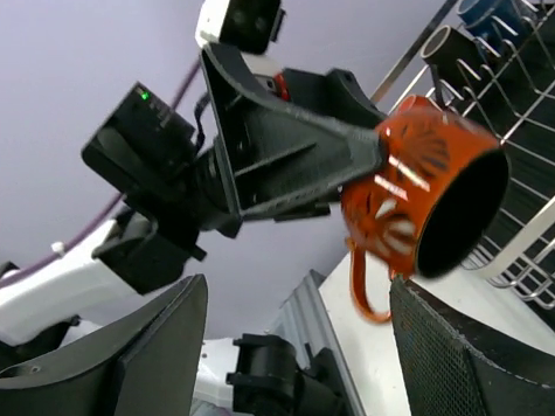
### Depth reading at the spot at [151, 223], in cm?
Estimated at 36.1 centimetres.

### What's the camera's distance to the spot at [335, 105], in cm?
Close to 31.0 centimetres.

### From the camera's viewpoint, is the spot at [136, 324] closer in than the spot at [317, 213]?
yes

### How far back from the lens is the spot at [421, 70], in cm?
Looks like 66.4 centimetres.

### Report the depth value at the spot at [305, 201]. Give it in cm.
Close to 22.4 centimetres.

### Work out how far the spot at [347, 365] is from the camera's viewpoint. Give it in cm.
Approximately 60.0 centimetres.

